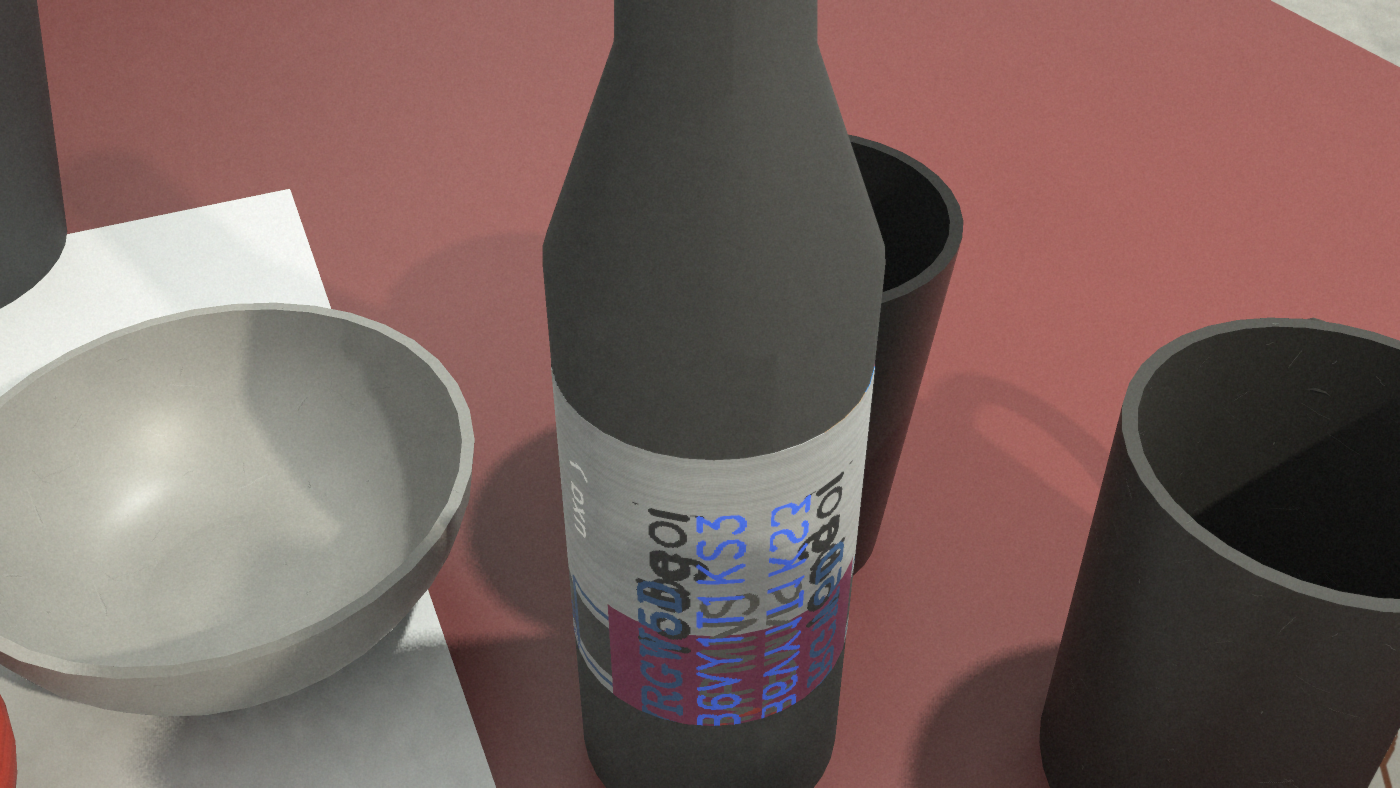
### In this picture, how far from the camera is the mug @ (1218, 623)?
0.256 meters.

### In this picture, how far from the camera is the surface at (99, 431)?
0.380 meters.

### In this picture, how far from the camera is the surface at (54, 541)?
0.364 meters.

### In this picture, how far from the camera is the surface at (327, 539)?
0.380 meters.

